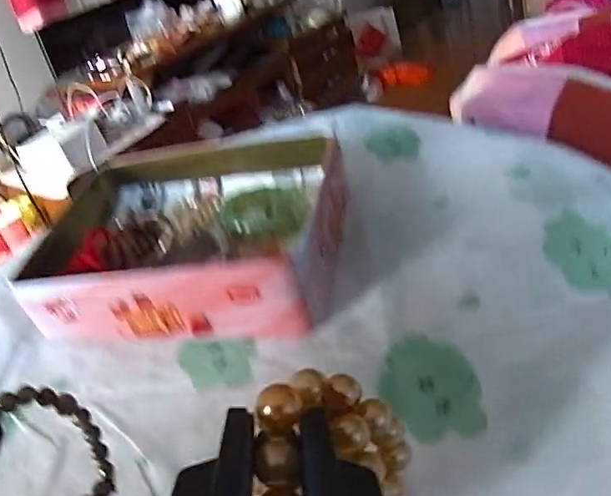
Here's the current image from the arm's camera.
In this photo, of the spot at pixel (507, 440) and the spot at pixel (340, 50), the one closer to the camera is the spot at pixel (507, 440).
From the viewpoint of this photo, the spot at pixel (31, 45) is 136.9cm away.
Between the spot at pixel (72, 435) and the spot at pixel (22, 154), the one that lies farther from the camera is the spot at pixel (22, 154).
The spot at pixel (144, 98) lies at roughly 130.9cm from the camera.
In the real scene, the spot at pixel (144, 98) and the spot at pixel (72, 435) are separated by 122.8cm, point to point.
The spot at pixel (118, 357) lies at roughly 27.9cm from the camera.
